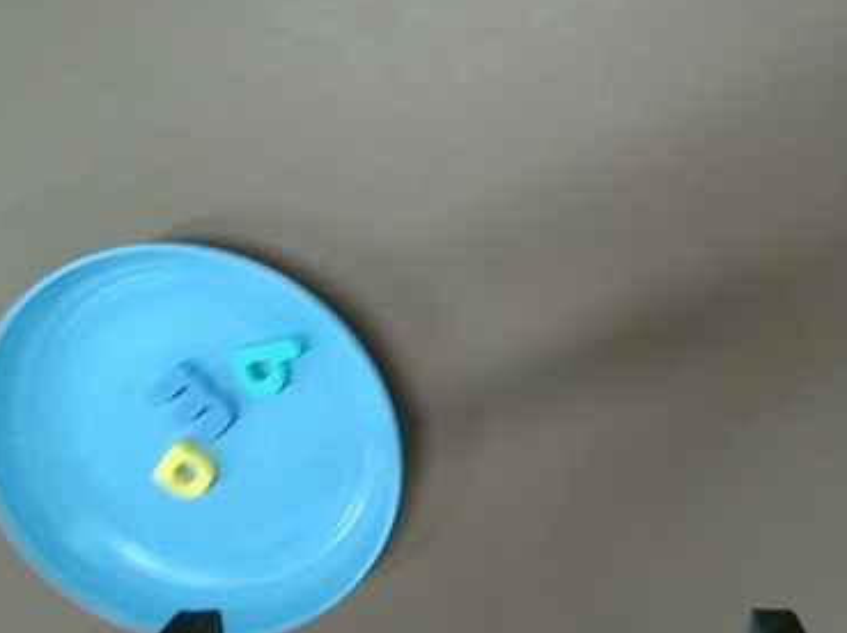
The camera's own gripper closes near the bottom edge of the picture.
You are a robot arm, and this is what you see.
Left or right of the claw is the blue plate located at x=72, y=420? Left
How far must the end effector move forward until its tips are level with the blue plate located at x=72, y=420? 25.3 centimeters
